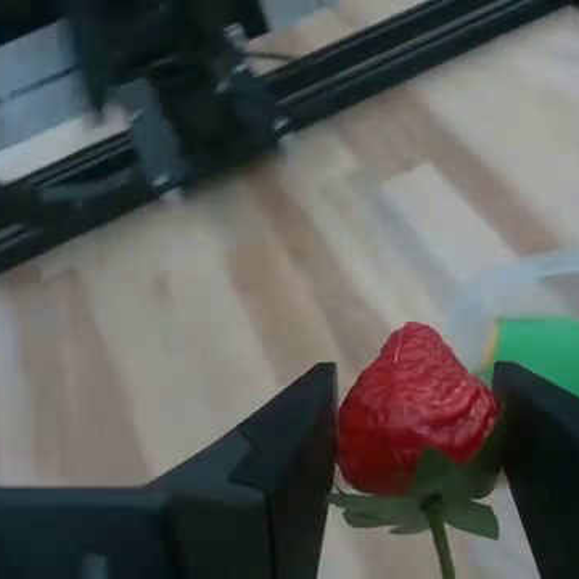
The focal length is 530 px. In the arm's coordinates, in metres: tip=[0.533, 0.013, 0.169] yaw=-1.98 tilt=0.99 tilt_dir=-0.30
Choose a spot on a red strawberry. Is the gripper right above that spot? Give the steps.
Red strawberry: pixel (414, 409)
Spot straight below the gripper: (418, 382)
Error right in the picture ≈ 0.000 m
Error up in the picture ≈ -0.013 m
Picture right, in the arm's axes = (cos(yaw), sin(yaw)) = (cos(-1.98), sin(-1.98)) = (-0.398, -0.917)
Picture up, in the arm's axes = (-sin(yaw), cos(yaw)) = (0.917, -0.398)
Move = error right × picture right + error up × picture up = 0.000 × (-0.398, -0.917) + (-0.013) × (0.917, -0.398) = (-0.012, 0.005) m
New position = tip + move = (0.533, 0.013) + (-0.012, 0.005) = (0.521, 0.018) m
Distance to move = √((-0.012)² + 0.005²) = 0.013 m
Lined up (within 0.02 m)? 0.013 < 0.02, so yes
